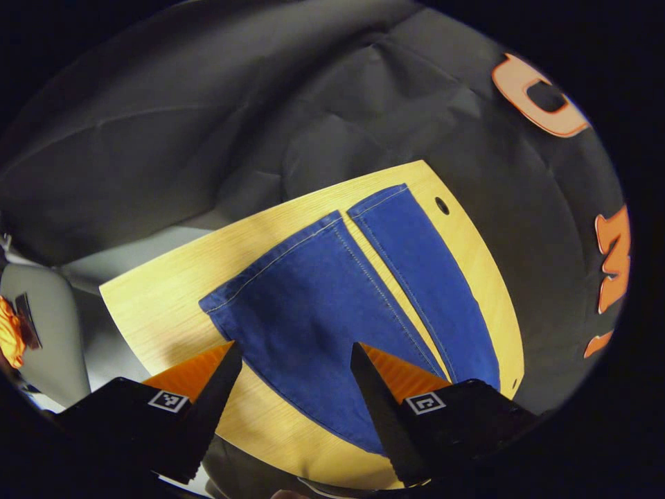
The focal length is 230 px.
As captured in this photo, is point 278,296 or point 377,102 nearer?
point 278,296

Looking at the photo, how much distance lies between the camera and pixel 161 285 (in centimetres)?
16.1

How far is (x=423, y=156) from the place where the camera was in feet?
2.042

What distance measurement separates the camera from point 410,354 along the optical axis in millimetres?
267

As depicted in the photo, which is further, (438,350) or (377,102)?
(377,102)

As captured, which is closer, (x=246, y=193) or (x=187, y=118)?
(x=187, y=118)

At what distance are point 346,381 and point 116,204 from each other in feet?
2.757

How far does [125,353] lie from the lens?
51.6cm

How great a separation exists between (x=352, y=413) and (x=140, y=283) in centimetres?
27.8

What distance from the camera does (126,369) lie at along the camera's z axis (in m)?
0.487

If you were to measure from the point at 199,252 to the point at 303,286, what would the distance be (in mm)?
118

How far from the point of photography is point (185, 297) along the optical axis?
170 millimetres

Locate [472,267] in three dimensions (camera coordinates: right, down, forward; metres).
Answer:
(0.365, 0.047, 0.490)

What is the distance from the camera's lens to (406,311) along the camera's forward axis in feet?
0.977

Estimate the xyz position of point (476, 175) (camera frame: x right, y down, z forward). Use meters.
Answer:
(0.440, -0.246, 0.529)

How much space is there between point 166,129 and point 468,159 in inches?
32.67

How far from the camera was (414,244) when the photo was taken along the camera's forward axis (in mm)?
365

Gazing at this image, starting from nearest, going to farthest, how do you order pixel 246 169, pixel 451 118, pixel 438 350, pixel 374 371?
1. pixel 374 371
2. pixel 438 350
3. pixel 451 118
4. pixel 246 169

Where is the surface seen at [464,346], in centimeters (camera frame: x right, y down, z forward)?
(26.5, 20.5, 33.6)

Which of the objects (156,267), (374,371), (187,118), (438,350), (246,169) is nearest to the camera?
(374,371)

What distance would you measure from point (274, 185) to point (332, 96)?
1.474ft

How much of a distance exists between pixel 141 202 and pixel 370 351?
850 millimetres

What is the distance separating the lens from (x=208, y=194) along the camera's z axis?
31.07 inches
